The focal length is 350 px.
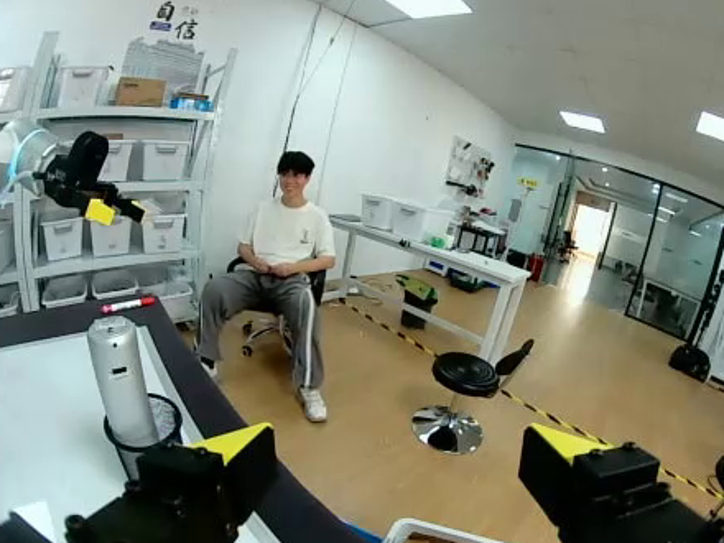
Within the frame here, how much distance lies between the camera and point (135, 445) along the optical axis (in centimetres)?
24.5

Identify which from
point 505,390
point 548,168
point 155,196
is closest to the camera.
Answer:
point 155,196

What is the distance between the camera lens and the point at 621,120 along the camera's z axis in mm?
3337

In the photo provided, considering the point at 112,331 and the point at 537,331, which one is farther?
the point at 537,331

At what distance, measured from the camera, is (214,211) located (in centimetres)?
252.9

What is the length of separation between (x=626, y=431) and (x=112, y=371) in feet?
8.393

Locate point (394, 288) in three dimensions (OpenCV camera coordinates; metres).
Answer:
(0.346, 0.185, 3.738)

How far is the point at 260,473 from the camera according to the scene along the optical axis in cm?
7.7

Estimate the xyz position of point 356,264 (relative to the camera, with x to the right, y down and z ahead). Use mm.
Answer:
(-64, -83, 3844)

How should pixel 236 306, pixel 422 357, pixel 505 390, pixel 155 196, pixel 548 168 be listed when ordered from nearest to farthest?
pixel 236 306
pixel 155 196
pixel 505 390
pixel 422 357
pixel 548 168

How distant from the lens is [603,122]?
3.663 metres

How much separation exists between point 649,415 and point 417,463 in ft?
6.485

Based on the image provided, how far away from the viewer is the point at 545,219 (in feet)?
17.582

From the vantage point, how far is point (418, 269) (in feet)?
15.365

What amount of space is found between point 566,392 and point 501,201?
447.7 centimetres

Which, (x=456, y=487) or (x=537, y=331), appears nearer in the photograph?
(x=456, y=487)

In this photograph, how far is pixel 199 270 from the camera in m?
1.997

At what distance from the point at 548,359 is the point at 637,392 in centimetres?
90.8

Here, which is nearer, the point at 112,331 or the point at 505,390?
the point at 112,331

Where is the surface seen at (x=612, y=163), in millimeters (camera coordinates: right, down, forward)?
(4213, -1989, 4604)

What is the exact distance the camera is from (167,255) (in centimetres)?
177.1

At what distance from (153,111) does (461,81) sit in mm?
3962

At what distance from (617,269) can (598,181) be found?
60.75 inches
